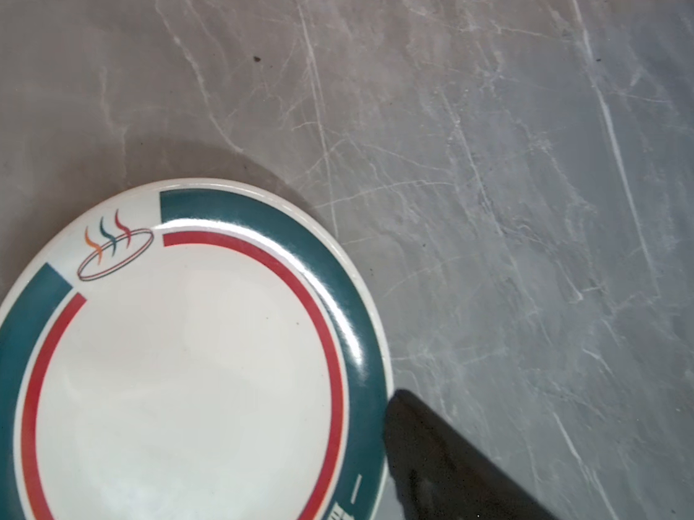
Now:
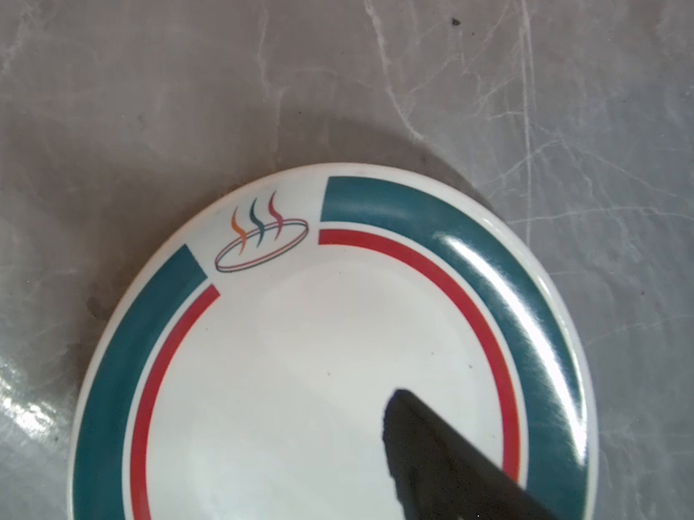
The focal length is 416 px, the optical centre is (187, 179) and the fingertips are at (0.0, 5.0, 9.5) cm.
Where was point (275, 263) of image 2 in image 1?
[130, 267]
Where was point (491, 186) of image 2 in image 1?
[300, 181]
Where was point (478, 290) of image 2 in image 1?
[295, 265]
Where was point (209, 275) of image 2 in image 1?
[74, 285]
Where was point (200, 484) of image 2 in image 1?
[87, 462]
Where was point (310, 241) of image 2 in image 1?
[156, 245]
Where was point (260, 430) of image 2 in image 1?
[135, 406]
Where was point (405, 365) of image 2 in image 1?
[246, 330]
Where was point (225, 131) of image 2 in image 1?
[80, 166]
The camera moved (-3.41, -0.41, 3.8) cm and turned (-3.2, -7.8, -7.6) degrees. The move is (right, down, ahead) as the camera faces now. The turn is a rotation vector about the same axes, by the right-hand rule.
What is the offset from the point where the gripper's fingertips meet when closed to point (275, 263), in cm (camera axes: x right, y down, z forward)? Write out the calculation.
Same point in image 1: (130, 267)
Lens distortion: small
Corrected for the turn = (130, 267) rotated by (3.2, 7.8, 7.6) degrees = (178, 238)
Parallax in x = 178 − 275 = -97 px
Pixels from centre = 178 − 187 = -9 px
Depth = (focal length × move right − pixels from centre × move ahead) ÷ parallax = (416 × (-3.41) − (-9) × 3.8) ÷ (-97) = (-1418.56 − (-34.2)) ÷ (-97) = -1384.36 ÷ (-97) = 14.3 cm
Right of the camera ≈ 3.0 cm
Down from the camera ≈ 2.7 cm
From the fingertips = (right, down, depth) − fingertips = (3.0, 2.7, 14.3) − (0.0, 5.0, 9.5) = (3.0, -2.3, 4.8) cm
If I closed now, would that point be between the fingertips? no
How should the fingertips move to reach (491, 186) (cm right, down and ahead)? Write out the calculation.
Same point in image 1: (300, 181)
Lens distortion: small
Corrected for the turn = (300, 181) rotated by (3.2, 7.8, 7.6) degrees = (364, 177)
Parallax in x = 364 − 491 = -127 px
Pixels from centre = 364 − 187 = 177 px
Depth = (focal length × move right − pixels from centre × move ahead) ÷ parallax = (416 × (-3.41) − 177 × 3.8) ÷ (-127) = (-1418.56 − 672.6) ÷ (-127) = -2091.16 ÷ (-127) = 16.5 cm
Right of the camera = (x − centre x) × depth ÷ focal length = (491 − 187) × 16.5 ÷ 416 = 12.1 cm
Down from the camera = (y − centre y) × depth ÷ focal length = (186 − 179) × 16.5 ÷ 416 = 0.3 cm
From the fingertips = (right, down, depth) − fingertips = (12.1, 0.3, 16.5) − (0.0, 5.0, 9.5) = (12.1, -4.7, 7.0) cm
If I closed now, would that point be between the fingertips? no
